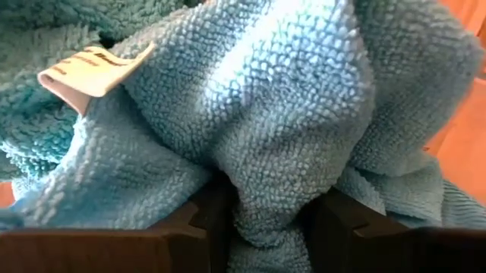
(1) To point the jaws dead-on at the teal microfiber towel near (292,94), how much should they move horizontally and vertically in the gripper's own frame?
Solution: Move 0.4 centimetres to the right and 4.3 centimetres up to align with the teal microfiber towel.
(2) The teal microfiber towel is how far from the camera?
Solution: Its depth is about 7.1 centimetres.
